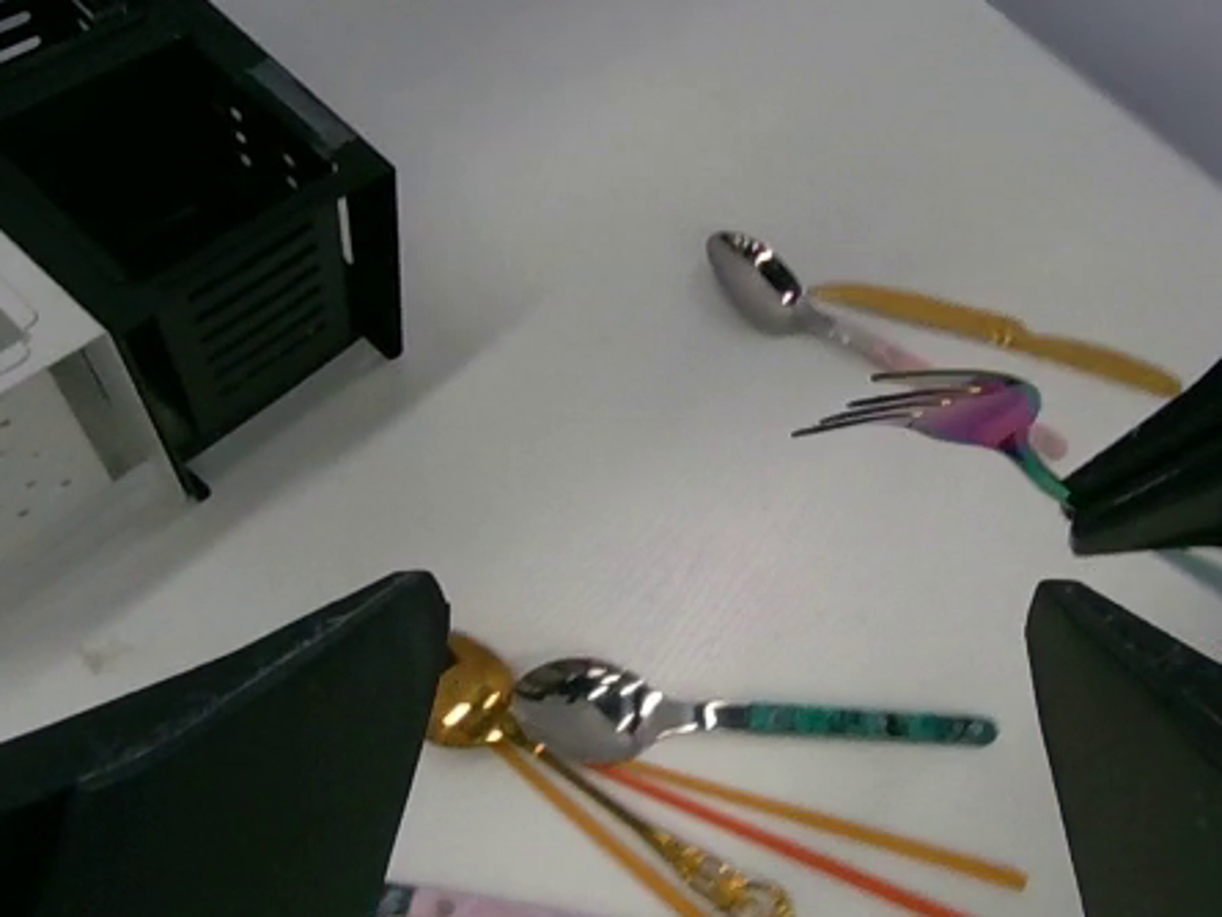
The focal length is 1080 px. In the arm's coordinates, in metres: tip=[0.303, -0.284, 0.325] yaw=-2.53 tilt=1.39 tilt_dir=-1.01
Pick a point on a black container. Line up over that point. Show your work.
Black container: pixel (166, 171)
Where the gripper would land: (536, 893)
Offset right in the picture ~ -0.171 m
Offset up in the picture ~ 0.233 m
Picture right, in the arm's axes = (cos(yaw), sin(yaw)) = (cos(-2.53), sin(-2.53)) = (-0.819, -0.574)
Picture up, in the arm's axes = (-sin(yaw), cos(yaw)) = (0.574, -0.819)
Move = offset right * picture right + offset up * picture up = -0.171 * (-0.819, -0.574) + 0.233 * (0.574, -0.819) = (0.274, -0.093) m
New position = tip + move = (0.303, -0.284) + (0.274, -0.093) = (0.577, -0.377) m
Distance to move = sqrt(0.274**2 + (-0.093)**2) = 0.289 m
Lined up before the move (within 0.02 m)? 0.289 >= 0.02, so no
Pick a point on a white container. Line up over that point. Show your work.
White container: pixel (31, 440)
Where the gripper would land: (536, 893)
Offset right in the picture ~ -0.184 m
Offset up in the picture ~ 0.119 m
Picture right, in the arm's axes = (cos(yaw), sin(yaw)) = (cos(-2.53), sin(-2.53)) = (-0.819, -0.574)
Picture up, in the arm's axes = (-sin(yaw), cos(yaw)) = (0.574, -0.819)
Move = offset right * picture right + offset up * picture up = -0.184 * (-0.819, -0.574) + 0.119 * (0.574, -0.819) = (0.219, 0.008) m
New position = tip + move = (0.303, -0.284) + (0.219, 0.008) = (0.522, -0.276) m
Distance to move = sqrt(0.219**2 + 0.008**2) = 0.219 m
Lined up before the move (within 0.02 m)? 0.219 >= 0.02, so no
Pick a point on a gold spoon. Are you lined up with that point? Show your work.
Gold spoon: pixel (470, 706)
Where the gripper would land: (536, 893)
Offset right in the picture ~ -0.034 m
Offset up in the picture ~ 0.065 m
Picture right, in the arm's axes = (cos(yaw), sin(yaw)) = (cos(-2.53), sin(-2.53)) = (-0.819, -0.574)
Picture up, in the arm's axes = (-sin(yaw), cos(yaw)) = (0.574, -0.819)
Move = offset right * picture right + offset up * picture up = -0.034 * (-0.819, -0.574) + 0.065 * (0.574, -0.819) = (0.065, -0.034) m
New position = tip + move = (0.303, -0.284) + (0.065, -0.034) = (0.368, -0.318) m
Distance to move = sqrt(0.065**2 + (-0.034)**2) = 0.073 m
Lined up (within 0.02 m)? 0.073 >= 0.02, so no
